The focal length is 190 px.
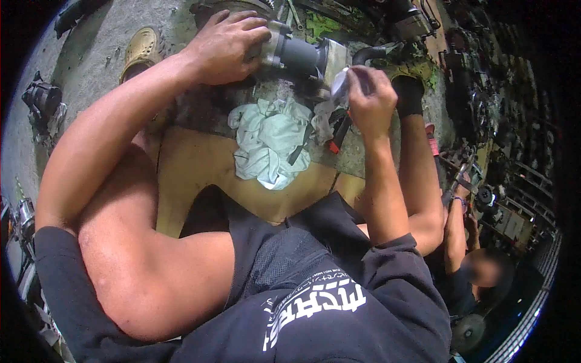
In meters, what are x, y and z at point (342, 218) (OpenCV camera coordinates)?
(0.156, 0.085, 0.473)

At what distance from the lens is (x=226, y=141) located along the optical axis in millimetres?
420

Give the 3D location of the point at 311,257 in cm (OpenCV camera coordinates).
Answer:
(5.1, 13.0, 32.0)

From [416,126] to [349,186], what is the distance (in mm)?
270

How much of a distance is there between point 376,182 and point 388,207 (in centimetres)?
4.8

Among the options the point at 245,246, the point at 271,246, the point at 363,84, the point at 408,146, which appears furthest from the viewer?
the point at 408,146

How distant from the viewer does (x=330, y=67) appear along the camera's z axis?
11.62 inches

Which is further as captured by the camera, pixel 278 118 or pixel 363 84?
pixel 278 118

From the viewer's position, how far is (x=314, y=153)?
483 millimetres

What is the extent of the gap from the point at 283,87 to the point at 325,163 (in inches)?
9.14

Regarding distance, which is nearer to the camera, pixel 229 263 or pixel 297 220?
pixel 229 263

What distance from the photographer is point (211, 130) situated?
40.5 centimetres

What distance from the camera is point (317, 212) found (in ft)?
1.609

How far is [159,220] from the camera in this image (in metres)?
0.436

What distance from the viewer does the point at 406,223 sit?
0.292 meters

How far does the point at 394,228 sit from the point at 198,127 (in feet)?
1.534

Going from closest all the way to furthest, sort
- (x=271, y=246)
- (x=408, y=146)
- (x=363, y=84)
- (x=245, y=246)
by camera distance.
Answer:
(x=363, y=84)
(x=245, y=246)
(x=271, y=246)
(x=408, y=146)

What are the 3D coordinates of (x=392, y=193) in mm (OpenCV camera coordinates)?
(185, 13, 280)

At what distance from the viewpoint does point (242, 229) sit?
351mm

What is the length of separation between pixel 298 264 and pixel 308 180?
251 mm

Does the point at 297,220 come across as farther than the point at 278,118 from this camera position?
Yes

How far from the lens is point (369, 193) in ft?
1.025

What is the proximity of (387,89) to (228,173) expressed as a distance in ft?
1.271
